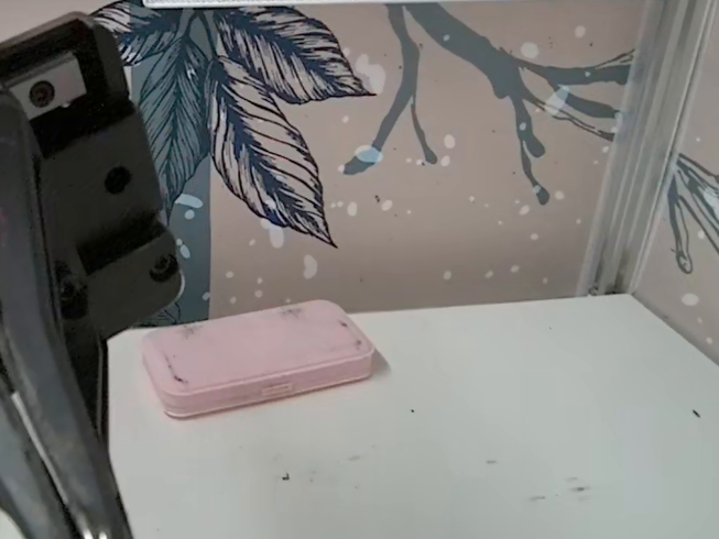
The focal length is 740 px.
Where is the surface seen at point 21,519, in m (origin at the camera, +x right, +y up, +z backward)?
(-0.045, -0.032, -0.095)

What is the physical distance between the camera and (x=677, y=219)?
0.906m

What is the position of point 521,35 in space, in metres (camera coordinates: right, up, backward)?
(0.153, 0.226, -0.819)

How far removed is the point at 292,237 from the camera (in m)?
0.832

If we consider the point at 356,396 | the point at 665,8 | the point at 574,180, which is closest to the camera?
the point at 356,396

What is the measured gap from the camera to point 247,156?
0.770 meters

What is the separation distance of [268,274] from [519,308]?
10.19 inches

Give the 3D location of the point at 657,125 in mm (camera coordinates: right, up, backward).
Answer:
(291, 147, -891)

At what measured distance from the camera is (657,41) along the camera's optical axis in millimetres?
857

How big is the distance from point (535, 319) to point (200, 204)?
357mm

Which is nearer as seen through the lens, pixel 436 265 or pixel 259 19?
pixel 259 19

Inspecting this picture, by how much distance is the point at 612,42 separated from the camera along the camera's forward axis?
85.9cm

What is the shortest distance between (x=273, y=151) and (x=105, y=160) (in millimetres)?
627

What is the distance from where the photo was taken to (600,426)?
2.395 feet

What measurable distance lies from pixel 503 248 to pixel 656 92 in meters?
0.212

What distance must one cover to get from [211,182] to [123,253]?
0.614 meters

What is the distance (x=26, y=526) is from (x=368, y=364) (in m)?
0.630

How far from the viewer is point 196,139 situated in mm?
740

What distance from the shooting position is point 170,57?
0.692 metres

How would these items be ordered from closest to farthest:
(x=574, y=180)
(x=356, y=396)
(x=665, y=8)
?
(x=356, y=396)
(x=665, y=8)
(x=574, y=180)

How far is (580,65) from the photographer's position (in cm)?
85.9
